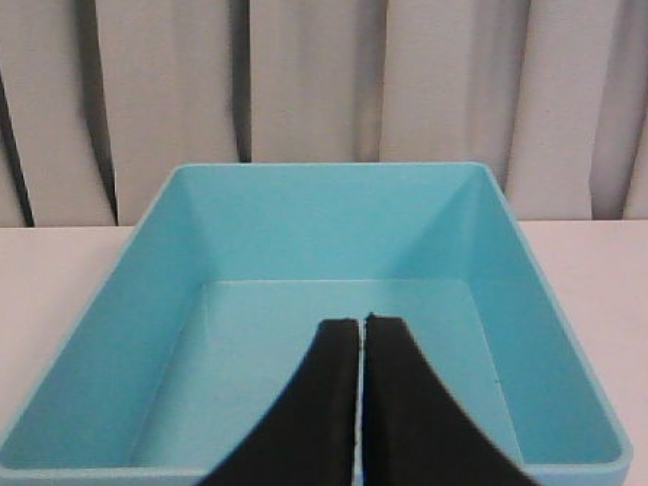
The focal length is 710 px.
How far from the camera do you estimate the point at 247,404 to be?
1.488 feet

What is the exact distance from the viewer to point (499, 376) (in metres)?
0.465

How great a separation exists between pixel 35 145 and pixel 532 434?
1.589ft

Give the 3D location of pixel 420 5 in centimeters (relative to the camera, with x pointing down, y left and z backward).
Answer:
(-19.4, -7.9, -57.1)

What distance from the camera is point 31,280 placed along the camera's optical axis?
60.7cm

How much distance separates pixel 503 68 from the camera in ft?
2.030

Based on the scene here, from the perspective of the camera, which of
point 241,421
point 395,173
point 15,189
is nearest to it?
point 241,421

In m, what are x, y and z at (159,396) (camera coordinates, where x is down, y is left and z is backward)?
(0.095, 0.102, -0.460)

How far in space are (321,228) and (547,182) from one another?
235 mm

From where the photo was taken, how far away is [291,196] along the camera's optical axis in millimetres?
548

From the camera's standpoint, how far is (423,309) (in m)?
0.543

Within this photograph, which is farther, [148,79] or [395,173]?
[148,79]

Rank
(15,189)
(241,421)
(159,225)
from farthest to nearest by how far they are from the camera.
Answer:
(15,189) > (159,225) > (241,421)

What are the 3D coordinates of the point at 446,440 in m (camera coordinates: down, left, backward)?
(0.021, -0.013, -0.079)

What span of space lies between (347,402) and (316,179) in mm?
458

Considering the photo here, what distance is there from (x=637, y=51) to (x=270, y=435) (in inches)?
24.35

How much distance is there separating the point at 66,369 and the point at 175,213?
0.657 feet

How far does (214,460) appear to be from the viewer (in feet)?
1.350

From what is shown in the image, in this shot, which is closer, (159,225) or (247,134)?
(159,225)

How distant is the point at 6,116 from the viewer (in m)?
0.655

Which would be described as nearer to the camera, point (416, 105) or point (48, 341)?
point (48, 341)

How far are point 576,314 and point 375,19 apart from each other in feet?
0.967

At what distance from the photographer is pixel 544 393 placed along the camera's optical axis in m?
0.376
